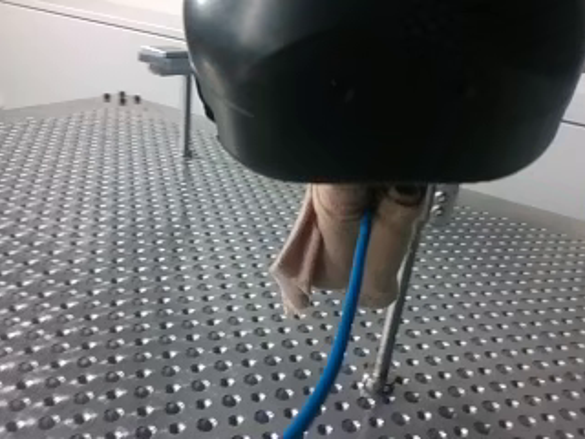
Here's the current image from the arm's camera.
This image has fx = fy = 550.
Question: The spot at column 156, row 192 is further than the spot at column 106, row 344 by how much?
Answer: 0.210 m

Question: Looking at this photo, what's the depth of the spot at column 198, row 266?
Answer: 0.415 m

Question: In this image, which is closer: the spot at column 59, row 59 or the thin post at column 395, row 321?
Answer: the thin post at column 395, row 321

